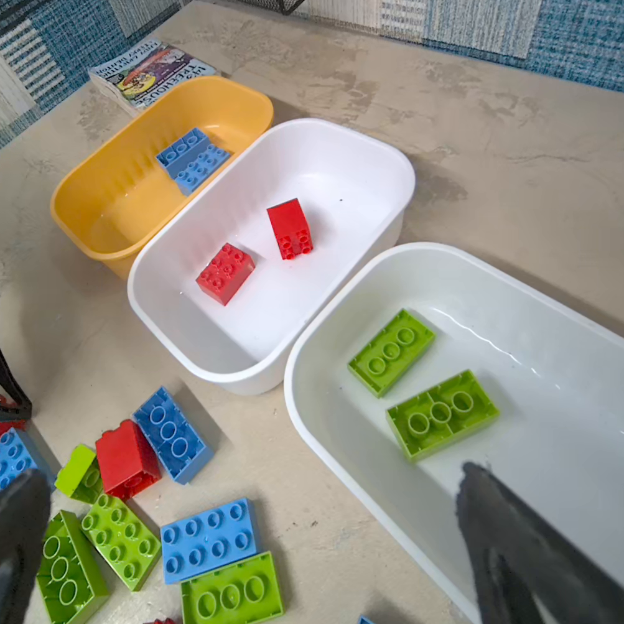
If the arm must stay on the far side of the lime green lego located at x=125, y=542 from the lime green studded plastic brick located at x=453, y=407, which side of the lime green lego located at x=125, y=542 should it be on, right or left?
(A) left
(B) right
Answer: (A) left
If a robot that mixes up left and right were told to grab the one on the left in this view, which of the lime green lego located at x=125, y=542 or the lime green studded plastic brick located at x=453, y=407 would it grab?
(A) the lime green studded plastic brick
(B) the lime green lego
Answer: (A) the lime green studded plastic brick
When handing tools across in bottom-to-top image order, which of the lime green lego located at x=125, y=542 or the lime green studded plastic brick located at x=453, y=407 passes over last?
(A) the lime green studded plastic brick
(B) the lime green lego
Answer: (A) the lime green studded plastic brick
